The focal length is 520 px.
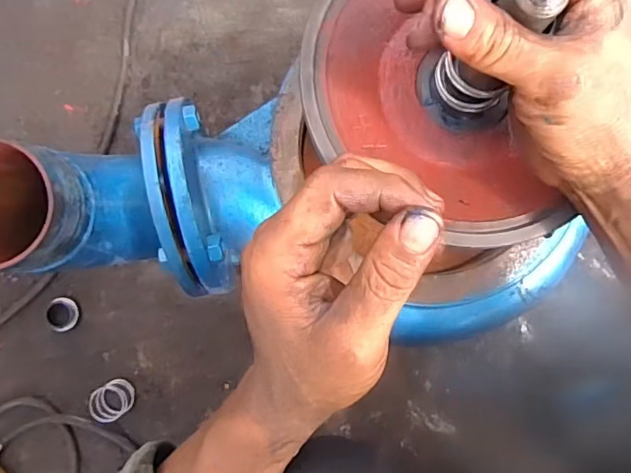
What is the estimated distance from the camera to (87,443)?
69.7cm

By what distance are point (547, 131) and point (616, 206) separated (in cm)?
6.1

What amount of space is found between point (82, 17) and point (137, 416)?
1.772 feet

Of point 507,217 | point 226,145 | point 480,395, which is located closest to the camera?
point 507,217

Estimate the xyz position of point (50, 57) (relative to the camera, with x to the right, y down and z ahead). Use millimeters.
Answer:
(-354, -242, 722)

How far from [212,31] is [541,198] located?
56.5 centimetres

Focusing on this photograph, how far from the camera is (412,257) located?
0.21m

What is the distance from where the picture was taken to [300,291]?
22.6 cm

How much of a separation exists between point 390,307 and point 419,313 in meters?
0.29

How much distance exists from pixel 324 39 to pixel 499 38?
0.13m

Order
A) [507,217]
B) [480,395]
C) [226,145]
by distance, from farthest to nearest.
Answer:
[480,395] → [226,145] → [507,217]

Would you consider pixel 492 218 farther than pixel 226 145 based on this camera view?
No

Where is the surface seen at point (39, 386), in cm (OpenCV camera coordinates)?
(-35.9, 19.7, 71.3)

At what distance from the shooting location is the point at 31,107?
0.72 m

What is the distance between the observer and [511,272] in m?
0.49

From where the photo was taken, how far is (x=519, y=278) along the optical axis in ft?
1.62

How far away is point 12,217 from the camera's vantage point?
0.49 metres

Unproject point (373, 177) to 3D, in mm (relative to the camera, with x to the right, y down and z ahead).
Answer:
(25, -25, 215)

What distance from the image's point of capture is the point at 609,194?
0.25 m

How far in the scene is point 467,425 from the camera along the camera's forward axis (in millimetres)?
696

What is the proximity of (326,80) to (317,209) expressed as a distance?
5.20 inches

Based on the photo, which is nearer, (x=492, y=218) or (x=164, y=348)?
(x=492, y=218)

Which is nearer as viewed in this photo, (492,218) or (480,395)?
(492,218)
